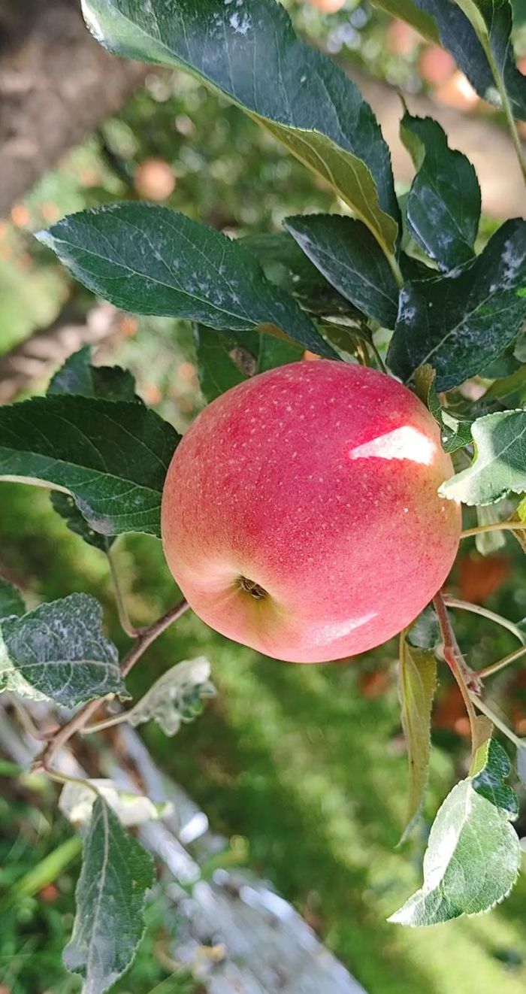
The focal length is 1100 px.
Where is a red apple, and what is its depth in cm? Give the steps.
Pixel: (311, 512)
Endpoints: (236, 637), (391, 378)
Apparent span = sqrt((391 - 236)^2 + (637 - 378)^2) = 302 px
Physical span ≈ 7.1 cm
Distance = focal length * physical span / apparent span = 1100 * 7.1 / 302 = 25.9 cm
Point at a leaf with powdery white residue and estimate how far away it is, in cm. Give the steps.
Pixel: (176, 271)
Endpoints: (55, 225), (334, 354)
Apparent span = sqrt((334 - 55)^2 + (354 - 225)^2) = 307 px
Physical span ≈ 7.9 cm
Distance = focal length * physical span / apparent span = 1100 * 7.9 / 307 = 28.3 cm
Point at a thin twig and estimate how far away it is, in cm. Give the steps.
Pixel: (125, 670)
Endpoints: (36, 768), (182, 601)
Apparent span = sqrt((182 - 36)^2 + (768 - 601)^2) = 222 px
Physical span ≈ 6.5 cm
Distance = focal length * physical span / apparent span = 1100 * 6.5 / 222 = 32.2 cm
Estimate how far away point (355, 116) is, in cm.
29.3
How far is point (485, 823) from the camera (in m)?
0.26
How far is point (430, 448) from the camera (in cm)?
26.5
